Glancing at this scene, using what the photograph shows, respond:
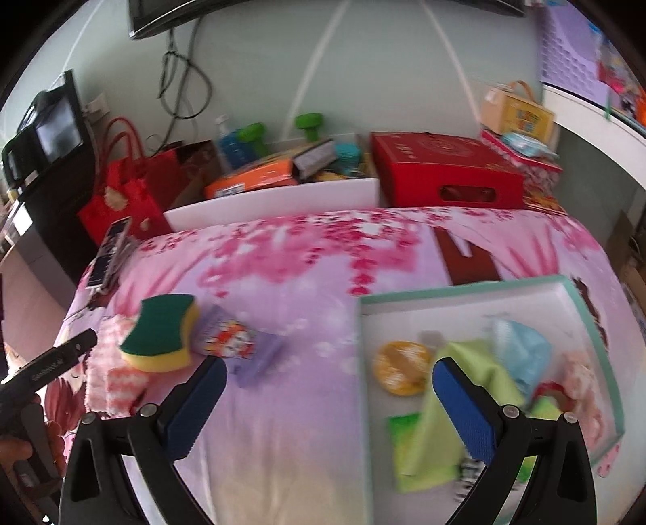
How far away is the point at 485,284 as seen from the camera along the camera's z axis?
22.6 cm

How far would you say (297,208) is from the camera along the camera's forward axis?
1.330ft

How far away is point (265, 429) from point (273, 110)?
2.218 feet

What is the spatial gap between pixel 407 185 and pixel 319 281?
10.76 inches

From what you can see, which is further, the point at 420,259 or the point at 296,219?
the point at 296,219

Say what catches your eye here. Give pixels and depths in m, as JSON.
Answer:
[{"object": "red box", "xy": [444, 170], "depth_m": 0.401}, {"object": "mint-rimmed white box", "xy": [477, 288], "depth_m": 0.230}, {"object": "orange pack", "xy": [250, 179], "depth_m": 0.400}, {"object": "blue cloth", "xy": [521, 351], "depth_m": 0.169}, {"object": "small purple patterned pack", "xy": [238, 347], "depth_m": 0.217}]

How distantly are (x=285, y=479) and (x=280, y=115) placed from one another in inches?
28.24

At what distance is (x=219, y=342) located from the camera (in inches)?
8.75

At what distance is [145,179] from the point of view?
13.57 inches

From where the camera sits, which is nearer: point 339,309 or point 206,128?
point 339,309

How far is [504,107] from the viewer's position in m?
0.379

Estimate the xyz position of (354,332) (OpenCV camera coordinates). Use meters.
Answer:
(0.027, 0.046, 0.242)

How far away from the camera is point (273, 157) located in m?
0.449

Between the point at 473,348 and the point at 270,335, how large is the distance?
180 mm

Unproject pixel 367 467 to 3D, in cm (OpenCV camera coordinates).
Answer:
(3.1, 14.1, 15.3)

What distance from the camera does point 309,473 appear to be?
0.514 feet

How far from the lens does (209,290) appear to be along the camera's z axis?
295 millimetres

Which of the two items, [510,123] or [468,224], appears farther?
[510,123]
